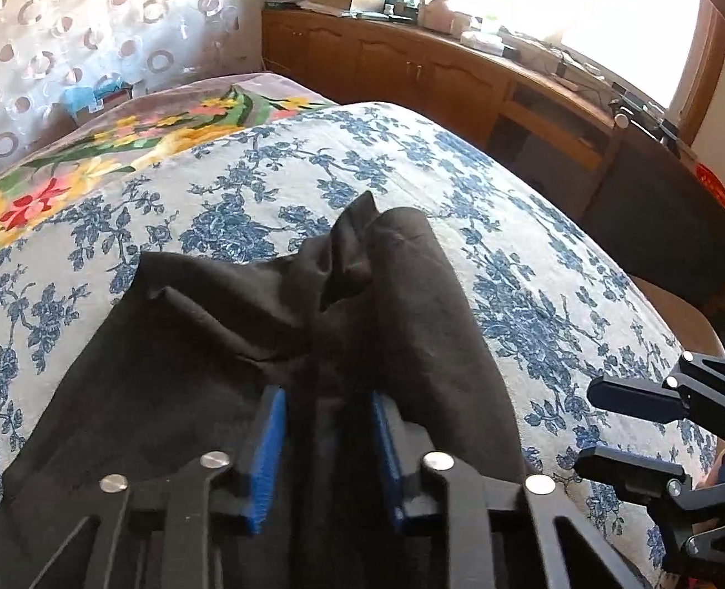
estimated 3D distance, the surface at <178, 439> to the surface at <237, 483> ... 5 cm
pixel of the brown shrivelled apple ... not in frame
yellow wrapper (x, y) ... no yellow wrapper in this image
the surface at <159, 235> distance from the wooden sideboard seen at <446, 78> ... 127 cm
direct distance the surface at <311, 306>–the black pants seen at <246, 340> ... 3 cm
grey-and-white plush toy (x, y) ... no grey-and-white plush toy visible
